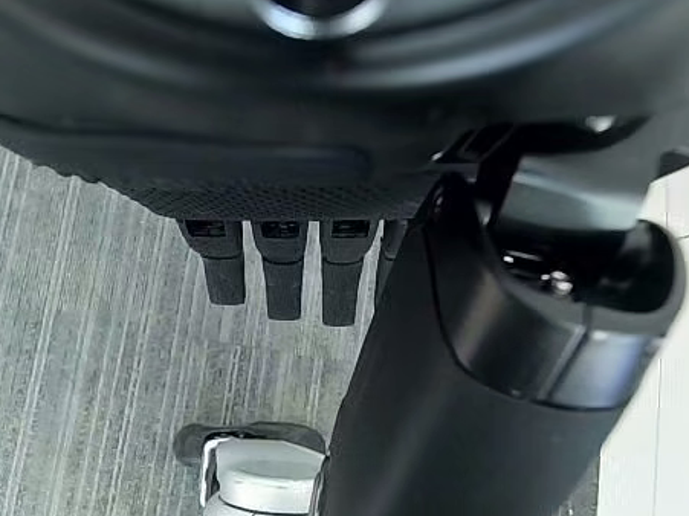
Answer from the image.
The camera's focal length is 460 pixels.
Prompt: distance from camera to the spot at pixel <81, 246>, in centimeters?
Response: Its depth is about 54.6cm.

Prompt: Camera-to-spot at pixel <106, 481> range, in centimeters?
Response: About 50.4cm from the camera.

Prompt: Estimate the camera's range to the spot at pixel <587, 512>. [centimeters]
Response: The camera is 64.7cm from the spot at pixel <587, 512>.

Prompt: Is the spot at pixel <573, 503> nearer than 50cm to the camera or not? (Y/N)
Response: N

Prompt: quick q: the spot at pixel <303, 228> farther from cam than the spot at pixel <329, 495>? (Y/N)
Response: Y

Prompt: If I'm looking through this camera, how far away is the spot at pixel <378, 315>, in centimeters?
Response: It's roughly 6.7cm from the lens.

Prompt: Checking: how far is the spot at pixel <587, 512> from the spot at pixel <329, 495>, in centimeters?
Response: Straight line: 74.1cm.

